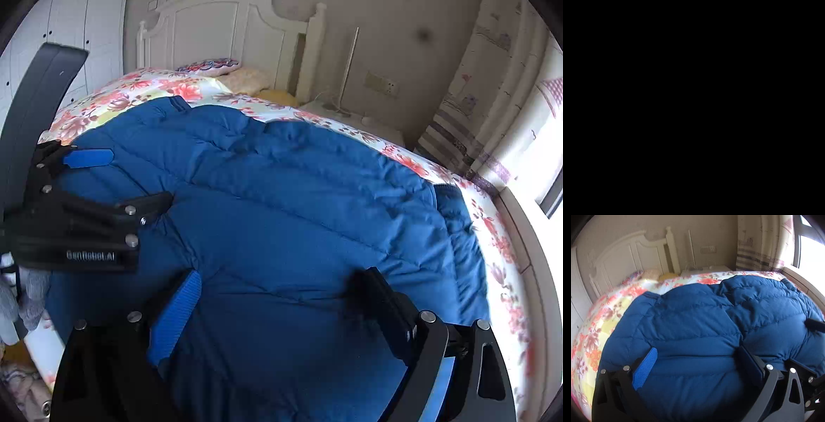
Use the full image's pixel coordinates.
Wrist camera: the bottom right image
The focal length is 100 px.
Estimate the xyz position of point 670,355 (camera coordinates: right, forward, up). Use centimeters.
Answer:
(-3.2, 10.5, -4.1)

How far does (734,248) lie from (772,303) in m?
1.131

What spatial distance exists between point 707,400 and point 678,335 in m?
0.080

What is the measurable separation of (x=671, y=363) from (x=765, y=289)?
7.59 inches

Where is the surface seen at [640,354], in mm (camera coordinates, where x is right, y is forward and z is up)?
(-72, 104, -43)

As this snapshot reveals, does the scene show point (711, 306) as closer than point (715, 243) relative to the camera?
Yes

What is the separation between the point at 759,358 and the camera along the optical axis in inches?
3.02

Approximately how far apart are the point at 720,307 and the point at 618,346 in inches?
6.55

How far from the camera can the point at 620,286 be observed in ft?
1.184

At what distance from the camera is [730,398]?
0.066 m

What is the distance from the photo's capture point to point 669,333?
0.118 metres

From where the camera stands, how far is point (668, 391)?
2.97 inches

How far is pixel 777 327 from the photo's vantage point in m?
0.099

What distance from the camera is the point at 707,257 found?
0.948 m

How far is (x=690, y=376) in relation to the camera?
88mm

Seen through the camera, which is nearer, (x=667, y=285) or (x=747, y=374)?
(x=747, y=374)

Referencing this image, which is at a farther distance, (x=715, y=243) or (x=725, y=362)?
(x=715, y=243)
